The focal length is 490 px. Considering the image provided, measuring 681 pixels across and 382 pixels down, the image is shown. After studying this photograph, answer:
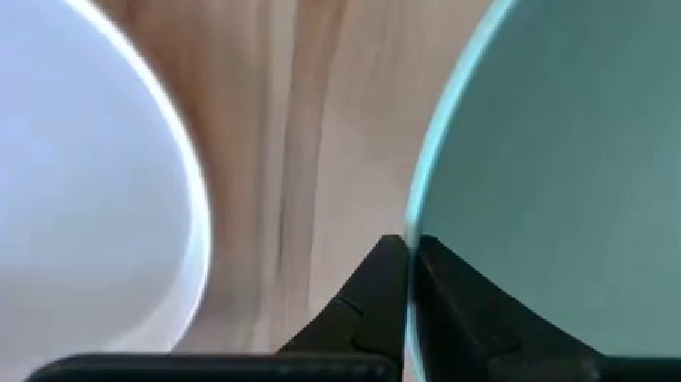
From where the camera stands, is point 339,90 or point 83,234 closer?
point 339,90

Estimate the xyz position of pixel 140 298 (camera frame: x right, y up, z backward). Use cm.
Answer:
(-7.7, -4.2, -19.4)

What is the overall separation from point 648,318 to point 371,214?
0.313 ft

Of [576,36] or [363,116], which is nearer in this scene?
[576,36]

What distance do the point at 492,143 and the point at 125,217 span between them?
0.137m

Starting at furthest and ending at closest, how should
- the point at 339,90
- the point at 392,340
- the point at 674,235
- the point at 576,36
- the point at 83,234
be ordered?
the point at 83,234 → the point at 339,90 → the point at 674,235 → the point at 576,36 → the point at 392,340

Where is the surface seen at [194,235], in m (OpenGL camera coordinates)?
(-0.052, -0.016, -0.176)

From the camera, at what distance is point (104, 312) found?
0.198m

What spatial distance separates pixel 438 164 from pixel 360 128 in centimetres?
6.5

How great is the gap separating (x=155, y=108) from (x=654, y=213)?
0.156m

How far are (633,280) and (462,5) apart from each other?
9.8 cm

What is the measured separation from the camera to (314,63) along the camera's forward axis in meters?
0.159

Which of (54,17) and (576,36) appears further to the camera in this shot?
(54,17)

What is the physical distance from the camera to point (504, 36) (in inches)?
3.87

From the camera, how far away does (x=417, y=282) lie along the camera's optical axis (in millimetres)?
91

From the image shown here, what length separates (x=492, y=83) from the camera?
103 millimetres

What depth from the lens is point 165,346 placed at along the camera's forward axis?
0.188m

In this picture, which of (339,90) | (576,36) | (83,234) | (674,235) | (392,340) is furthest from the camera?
(83,234)

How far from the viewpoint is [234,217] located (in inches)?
7.24

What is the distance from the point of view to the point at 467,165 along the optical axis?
0.110 meters

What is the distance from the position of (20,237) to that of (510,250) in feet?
0.573

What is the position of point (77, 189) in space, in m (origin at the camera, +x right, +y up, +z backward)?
(-0.094, 0.001, -0.178)

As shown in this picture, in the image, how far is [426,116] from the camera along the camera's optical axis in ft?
0.546
